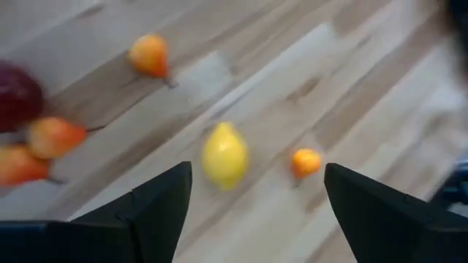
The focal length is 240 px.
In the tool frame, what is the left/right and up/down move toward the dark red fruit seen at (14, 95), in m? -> Go 0.159 m to the left and 0.026 m up.
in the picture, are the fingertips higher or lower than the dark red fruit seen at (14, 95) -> In the picture, the fingertips appear lower than the dark red fruit seen at (14, 95).
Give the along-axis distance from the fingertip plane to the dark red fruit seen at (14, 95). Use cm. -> Roughly 6.1 cm.
